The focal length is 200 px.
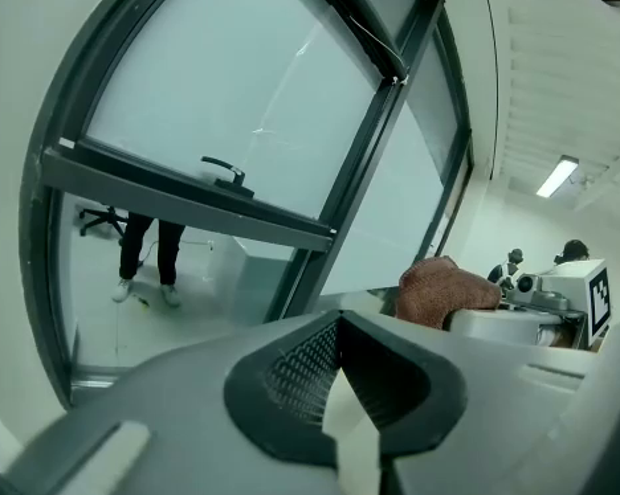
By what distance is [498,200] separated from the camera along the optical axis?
8.196 feet

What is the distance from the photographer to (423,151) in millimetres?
1268

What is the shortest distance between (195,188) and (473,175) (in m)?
3.818

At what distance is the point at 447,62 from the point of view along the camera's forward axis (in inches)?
38.84

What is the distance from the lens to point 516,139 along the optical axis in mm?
1531

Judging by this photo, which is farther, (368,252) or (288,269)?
(368,252)

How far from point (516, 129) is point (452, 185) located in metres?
1.168

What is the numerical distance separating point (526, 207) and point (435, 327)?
435.0 cm

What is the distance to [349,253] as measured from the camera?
1133 mm

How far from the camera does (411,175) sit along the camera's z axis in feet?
4.180

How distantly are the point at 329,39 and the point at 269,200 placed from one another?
63.0cm

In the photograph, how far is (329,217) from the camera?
2.712 ft

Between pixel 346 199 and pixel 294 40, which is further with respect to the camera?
pixel 346 199

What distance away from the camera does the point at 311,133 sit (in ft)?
2.108

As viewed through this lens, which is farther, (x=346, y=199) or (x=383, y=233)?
(x=383, y=233)

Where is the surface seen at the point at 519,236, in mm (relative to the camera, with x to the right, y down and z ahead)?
(3616, -51, 2371)

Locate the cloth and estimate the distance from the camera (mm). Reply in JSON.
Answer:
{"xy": [443, 287], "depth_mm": 134}

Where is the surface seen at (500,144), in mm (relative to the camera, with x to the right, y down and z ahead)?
(2548, -1321, 1735)
